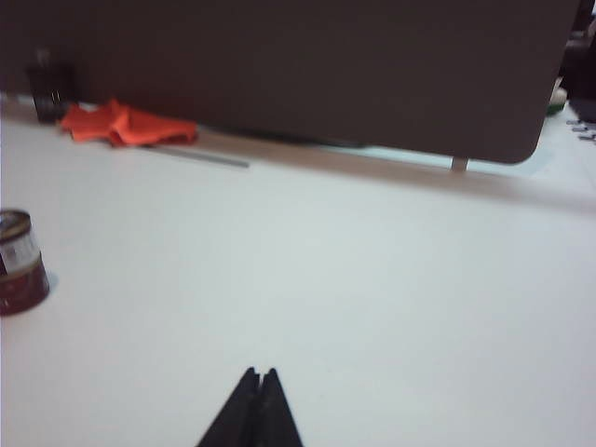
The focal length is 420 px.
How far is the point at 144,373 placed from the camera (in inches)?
12.19

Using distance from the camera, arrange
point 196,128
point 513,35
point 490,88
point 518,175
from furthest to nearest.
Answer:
1. point 196,128
2. point 518,175
3. point 490,88
4. point 513,35

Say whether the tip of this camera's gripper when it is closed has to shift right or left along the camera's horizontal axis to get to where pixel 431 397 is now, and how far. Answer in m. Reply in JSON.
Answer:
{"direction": "right", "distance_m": 0.099}

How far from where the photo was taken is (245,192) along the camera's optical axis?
597 mm

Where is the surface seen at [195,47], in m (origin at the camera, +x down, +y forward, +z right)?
(-0.313, 0.759, -0.193)

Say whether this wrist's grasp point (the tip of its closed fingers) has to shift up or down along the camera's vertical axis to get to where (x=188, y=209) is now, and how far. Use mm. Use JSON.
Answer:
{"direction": "up", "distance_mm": 54}

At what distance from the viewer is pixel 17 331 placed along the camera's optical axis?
344mm

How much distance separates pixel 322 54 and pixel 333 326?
19.03 inches

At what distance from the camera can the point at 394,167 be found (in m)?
0.709

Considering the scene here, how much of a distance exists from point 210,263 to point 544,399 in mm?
311

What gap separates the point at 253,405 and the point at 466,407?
0.250 m

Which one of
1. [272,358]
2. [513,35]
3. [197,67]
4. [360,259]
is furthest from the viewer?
[197,67]

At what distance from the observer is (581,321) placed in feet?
1.224

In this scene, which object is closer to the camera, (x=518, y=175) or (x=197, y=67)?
(x=518, y=175)

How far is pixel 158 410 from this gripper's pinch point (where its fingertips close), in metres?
0.224

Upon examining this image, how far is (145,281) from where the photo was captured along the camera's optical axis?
0.406m

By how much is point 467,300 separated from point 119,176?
1.674ft

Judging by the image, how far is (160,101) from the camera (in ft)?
2.775

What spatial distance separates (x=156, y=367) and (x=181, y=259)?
0.147 m

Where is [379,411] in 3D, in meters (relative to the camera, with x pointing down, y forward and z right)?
(0.127, 0.287, 0.051)

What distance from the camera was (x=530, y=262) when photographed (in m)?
0.459

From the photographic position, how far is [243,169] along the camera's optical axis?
679mm

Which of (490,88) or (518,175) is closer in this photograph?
(490,88)

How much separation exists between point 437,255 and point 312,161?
319mm

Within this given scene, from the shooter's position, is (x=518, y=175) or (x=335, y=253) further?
(x=518, y=175)

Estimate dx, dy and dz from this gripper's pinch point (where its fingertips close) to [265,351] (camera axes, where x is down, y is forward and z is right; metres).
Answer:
(0.064, 0.236, -0.020)

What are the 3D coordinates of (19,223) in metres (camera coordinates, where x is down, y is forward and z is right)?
(0.001, 0.351, -0.235)
